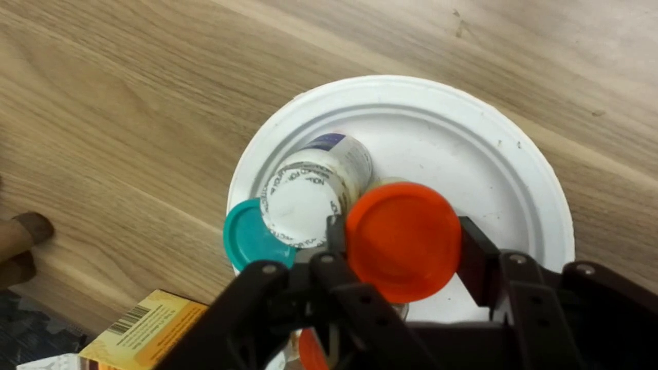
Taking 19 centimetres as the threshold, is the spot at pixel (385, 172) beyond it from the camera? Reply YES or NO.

YES

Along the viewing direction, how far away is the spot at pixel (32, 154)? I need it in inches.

12.5 inches

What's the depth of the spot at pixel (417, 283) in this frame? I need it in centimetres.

15.9 centimetres

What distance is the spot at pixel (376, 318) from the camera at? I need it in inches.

3.5 inches

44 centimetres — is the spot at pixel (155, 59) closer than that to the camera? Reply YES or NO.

YES

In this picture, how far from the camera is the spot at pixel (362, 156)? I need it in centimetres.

22.2 centimetres

